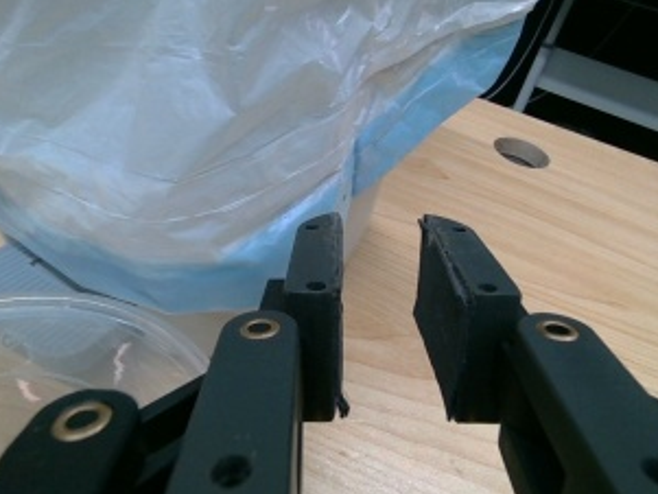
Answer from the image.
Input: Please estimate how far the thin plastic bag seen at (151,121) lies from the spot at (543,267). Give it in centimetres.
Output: Best guess: 26.3 cm.
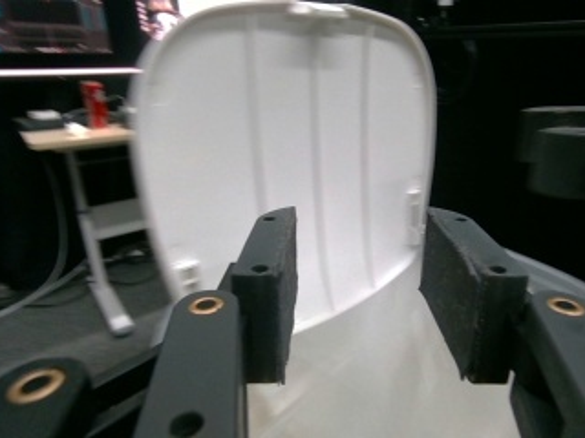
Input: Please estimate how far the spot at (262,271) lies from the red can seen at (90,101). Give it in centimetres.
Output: Best guess: 144.3 cm.
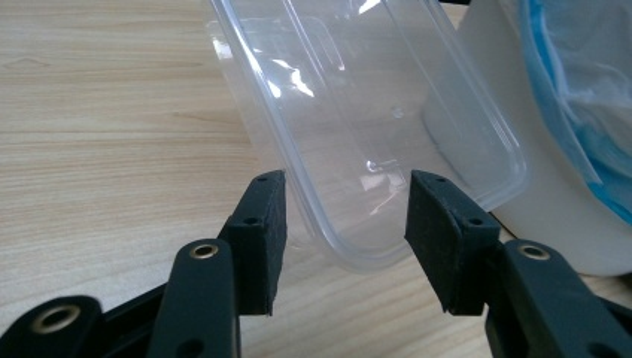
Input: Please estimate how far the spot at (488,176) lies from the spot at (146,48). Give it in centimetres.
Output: Best guess: 25.2 cm.
